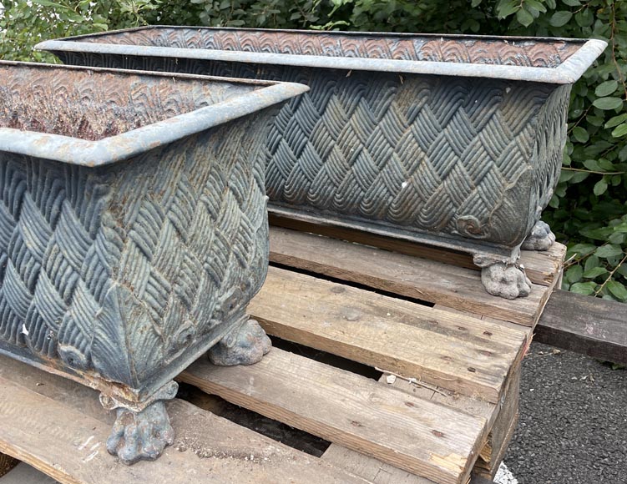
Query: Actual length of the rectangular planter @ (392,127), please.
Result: Approximately 0.86 m.
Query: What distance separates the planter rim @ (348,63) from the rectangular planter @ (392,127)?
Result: My estimate is 0.13 m.
